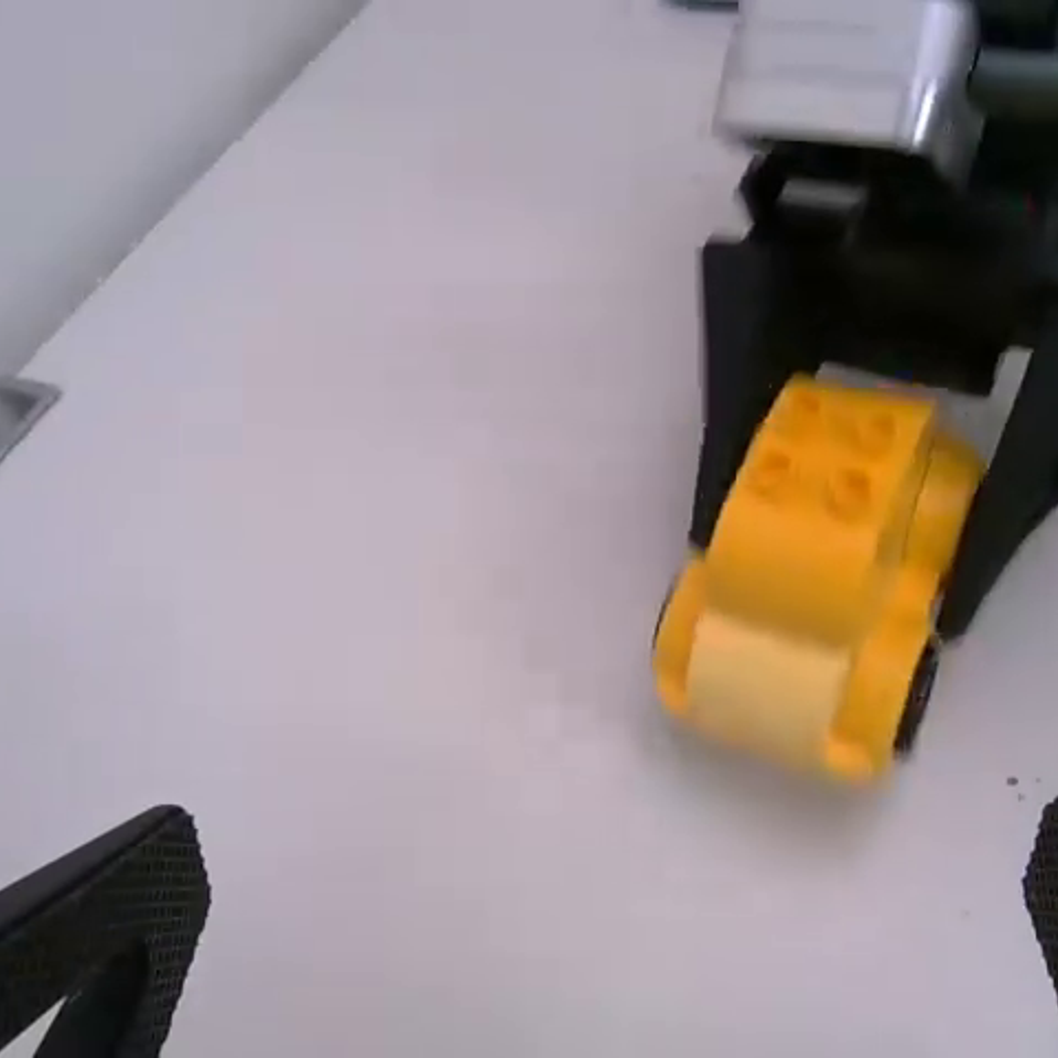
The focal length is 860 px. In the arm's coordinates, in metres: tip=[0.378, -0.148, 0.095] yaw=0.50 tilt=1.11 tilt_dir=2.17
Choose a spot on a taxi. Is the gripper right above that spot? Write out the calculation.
Taxi: pixel (810, 578)
Spot straight below the gripper: (727, 1015)
Offset right in the picture: about 0.029 m
Offset up in the picture: about 0.066 m
Picture right, in the arm's axes = (cos(yaw), sin(yaw)) = (cos(0.50), sin(0.50)) = (0.878, 0.479)
Picture up, in the arm's axes = (-sin(yaw), cos(yaw)) = (-0.479, 0.878)
Move = offset right * picture right + offset up * picture up = 0.029 * (0.878, 0.479) + 0.066 * (-0.479, 0.878) = (-0.006, 0.072) m
Goal = tip + move = (0.378, -0.148) + (-0.006, 0.072) = (0.372, -0.076) m
Length of the move = sqrt((-0.006)^2 + 0.072^2) = 0.072 m
Lined up (within 0.02 m)? 0.072 >= 0.02, so no
